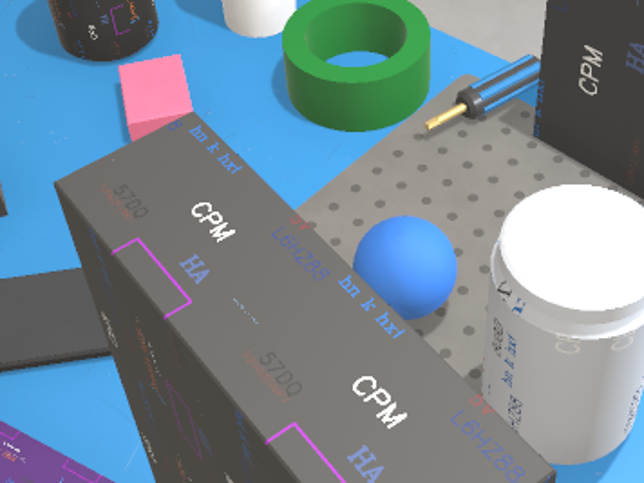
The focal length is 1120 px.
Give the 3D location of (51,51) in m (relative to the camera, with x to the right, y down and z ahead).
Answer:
(-0.220, -0.155, 0.916)

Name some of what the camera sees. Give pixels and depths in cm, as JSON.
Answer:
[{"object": "jar", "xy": [574, 319], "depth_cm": 53.8}, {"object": "screwdriver", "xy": [492, 91], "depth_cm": 81.5}]

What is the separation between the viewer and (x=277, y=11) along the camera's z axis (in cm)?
89.9

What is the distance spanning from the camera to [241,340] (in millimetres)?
339

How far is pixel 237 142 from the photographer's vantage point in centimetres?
83.2

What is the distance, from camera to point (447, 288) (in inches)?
26.82

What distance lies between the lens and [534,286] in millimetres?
540

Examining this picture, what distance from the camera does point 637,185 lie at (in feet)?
2.497

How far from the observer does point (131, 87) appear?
84.8 cm

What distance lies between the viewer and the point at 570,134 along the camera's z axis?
78.1 cm
